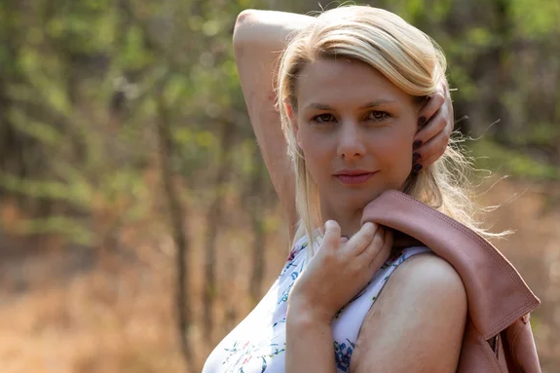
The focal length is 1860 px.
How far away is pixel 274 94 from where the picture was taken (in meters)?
4.86

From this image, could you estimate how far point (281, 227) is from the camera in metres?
10.3

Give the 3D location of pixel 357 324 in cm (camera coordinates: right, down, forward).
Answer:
(13, 24, 321)

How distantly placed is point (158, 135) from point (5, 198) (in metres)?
9.58

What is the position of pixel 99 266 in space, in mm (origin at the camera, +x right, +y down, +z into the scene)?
(-1440, 638, 14859)

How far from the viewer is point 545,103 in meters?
14.1

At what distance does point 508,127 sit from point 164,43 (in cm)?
393

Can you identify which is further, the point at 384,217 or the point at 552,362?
the point at 552,362

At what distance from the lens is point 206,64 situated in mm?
9140

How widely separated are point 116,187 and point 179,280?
7.51 ft

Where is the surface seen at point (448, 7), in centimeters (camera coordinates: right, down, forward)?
(84, -89, 928)

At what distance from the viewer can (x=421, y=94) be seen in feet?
11.3

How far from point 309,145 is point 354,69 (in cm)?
27

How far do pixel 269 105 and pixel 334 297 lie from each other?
1.68m

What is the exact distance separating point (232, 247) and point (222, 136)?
158 cm

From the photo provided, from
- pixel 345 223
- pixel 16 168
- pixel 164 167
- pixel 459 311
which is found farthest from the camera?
pixel 16 168

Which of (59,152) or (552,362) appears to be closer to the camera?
(552,362)

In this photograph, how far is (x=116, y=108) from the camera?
1305cm

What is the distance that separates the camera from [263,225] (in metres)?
9.41

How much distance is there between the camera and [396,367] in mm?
2995

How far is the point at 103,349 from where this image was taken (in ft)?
41.4

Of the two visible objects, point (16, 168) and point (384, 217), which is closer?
point (384, 217)

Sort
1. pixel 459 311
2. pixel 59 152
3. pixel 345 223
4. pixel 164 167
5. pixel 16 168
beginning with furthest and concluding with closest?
pixel 16 168 → pixel 59 152 → pixel 164 167 → pixel 345 223 → pixel 459 311
